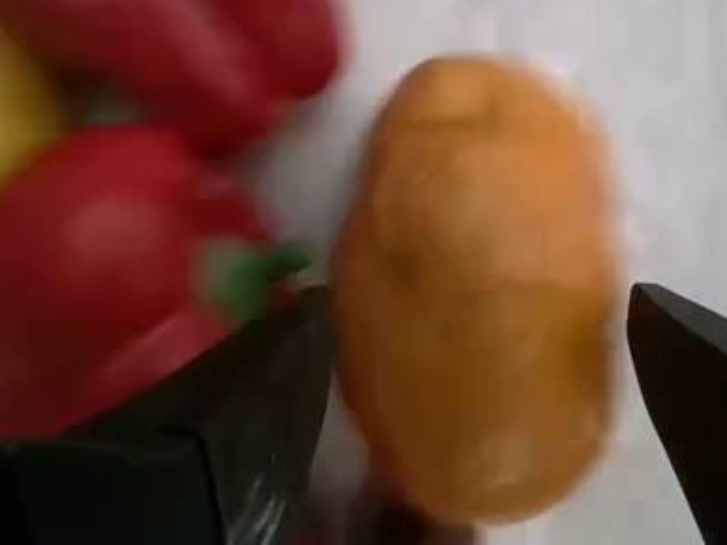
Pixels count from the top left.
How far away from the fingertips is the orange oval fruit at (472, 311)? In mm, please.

2

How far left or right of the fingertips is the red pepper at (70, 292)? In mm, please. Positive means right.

-65

